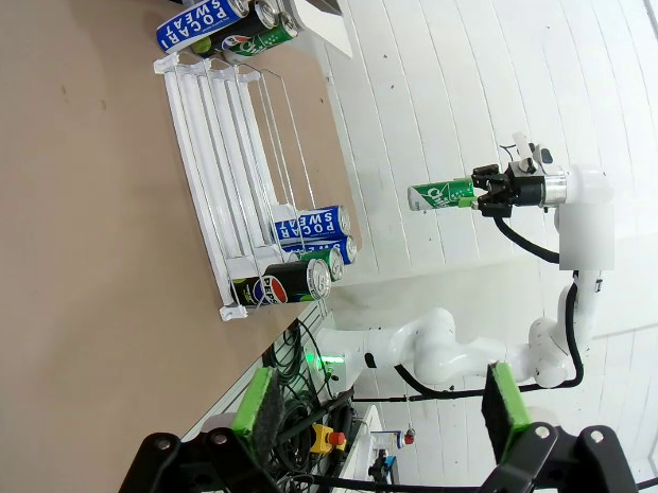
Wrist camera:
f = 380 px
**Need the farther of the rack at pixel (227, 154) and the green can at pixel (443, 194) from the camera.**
the green can

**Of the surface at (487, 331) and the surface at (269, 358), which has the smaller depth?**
the surface at (269, 358)

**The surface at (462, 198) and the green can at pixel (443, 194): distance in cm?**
3.8 cm

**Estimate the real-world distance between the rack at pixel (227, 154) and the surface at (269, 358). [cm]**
48.5 cm

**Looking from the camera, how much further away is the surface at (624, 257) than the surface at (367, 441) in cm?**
50.0 cm

